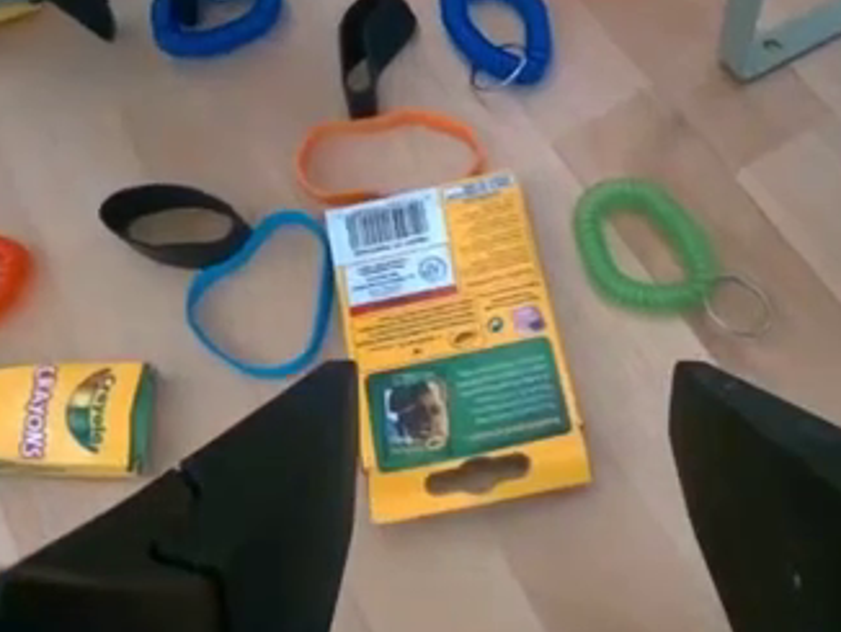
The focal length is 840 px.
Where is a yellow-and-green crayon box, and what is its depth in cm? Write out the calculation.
Pixel: (47, 416)
Opposite edges: (2, 367), (2, 470)
Size in pixels = 470 - 367 = 103 px
True size ~ 3.5 cm
Distance from the camera = focal length * true size / size in pixels = 840 * 3.5 / 103 = 28.5 cm
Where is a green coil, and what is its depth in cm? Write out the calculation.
Pixel: (638, 197)
Opposite edges: (579, 245), (710, 245)
Size in pixels = 710 - 579 = 131 px
True size ~ 4.5 cm
Distance from the camera = focal length * true size / size in pixels = 840 * 4.5 / 131 = 28.9 cm
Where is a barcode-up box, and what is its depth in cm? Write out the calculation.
Pixel: (470, 424)
Opposite edges: (420, 191), (484, 505)
Size in pixels = sqrt((484 - 420)**2 + (505 - 191)**2) = 320 px
True size ~ 11.2 cm
Distance from the camera = focal length * true size / size in pixels = 840 * 11.2 / 320 = 29.4 cm
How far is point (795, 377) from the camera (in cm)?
27.4
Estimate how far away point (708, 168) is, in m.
0.31
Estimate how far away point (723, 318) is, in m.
0.28
